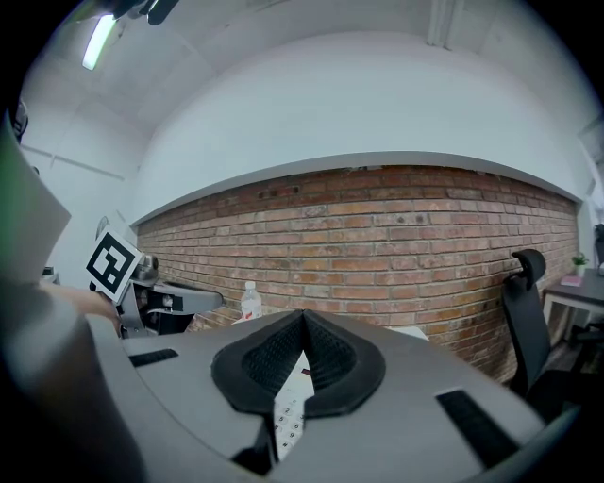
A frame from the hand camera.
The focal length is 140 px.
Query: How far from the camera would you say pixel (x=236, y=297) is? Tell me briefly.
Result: The distance between the lens and pixel (x=236, y=297) is 70.9 centimeters.
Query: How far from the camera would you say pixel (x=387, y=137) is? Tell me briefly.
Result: The distance between the lens and pixel (x=387, y=137) is 41.4 centimeters.
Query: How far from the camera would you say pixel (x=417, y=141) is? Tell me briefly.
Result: The distance between the lens and pixel (x=417, y=141) is 37.9 centimeters.
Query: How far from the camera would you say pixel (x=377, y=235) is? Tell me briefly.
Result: The distance between the lens and pixel (x=377, y=235) is 53.7 centimeters.
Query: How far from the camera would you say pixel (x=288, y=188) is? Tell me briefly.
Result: The distance between the lens and pixel (x=288, y=188) is 66.5 centimeters.
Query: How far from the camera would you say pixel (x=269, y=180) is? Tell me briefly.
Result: The distance between the lens and pixel (x=269, y=180) is 70.0 centimeters.
